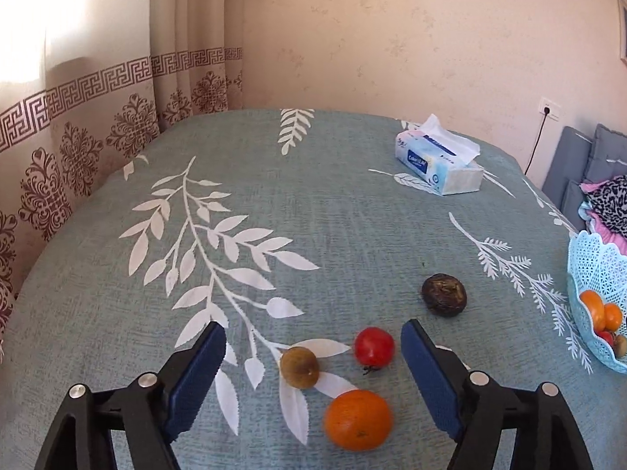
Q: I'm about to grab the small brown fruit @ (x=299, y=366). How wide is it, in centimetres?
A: 2.5 centimetres.
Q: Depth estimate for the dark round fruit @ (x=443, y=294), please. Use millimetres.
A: 201 millimetres.
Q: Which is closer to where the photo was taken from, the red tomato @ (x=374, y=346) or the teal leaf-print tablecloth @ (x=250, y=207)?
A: The red tomato.
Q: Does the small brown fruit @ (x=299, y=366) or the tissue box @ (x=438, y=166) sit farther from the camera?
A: The tissue box.
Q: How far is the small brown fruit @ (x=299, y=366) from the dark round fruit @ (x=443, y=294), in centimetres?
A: 12.8 centimetres.
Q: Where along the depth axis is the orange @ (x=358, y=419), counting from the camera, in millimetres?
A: 123 millimetres.
